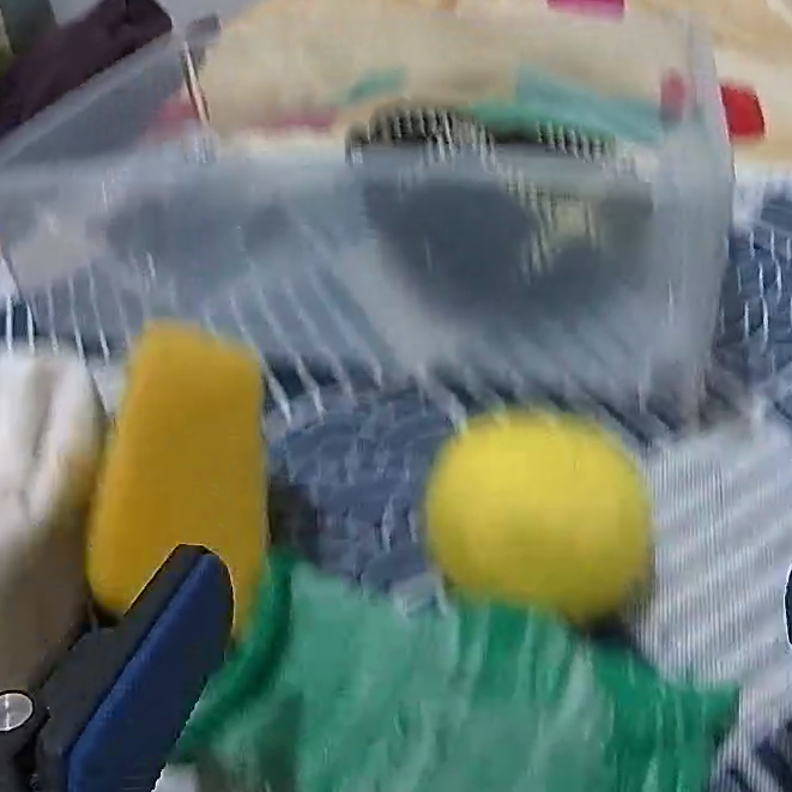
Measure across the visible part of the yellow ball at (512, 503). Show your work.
Physical span ~ 4.6 cm
Edges: (429, 481), (651, 541)
Span in the image = sqrt((651 - 429)**2 + (541 - 481)**2) = 230 px
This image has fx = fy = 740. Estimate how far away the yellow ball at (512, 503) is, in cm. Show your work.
Distance from the camera = focal length * physical span / span in the image = 740 * 4.6 / 230 = 14.8 cm
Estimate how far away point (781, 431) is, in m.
0.193
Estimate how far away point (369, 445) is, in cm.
20.1
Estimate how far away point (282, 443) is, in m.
0.204
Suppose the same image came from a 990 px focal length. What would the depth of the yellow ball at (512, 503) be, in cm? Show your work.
Distance from the camera = focal length * physical span / span in the image = 990 * 4.6 / 230 = 19.8 cm
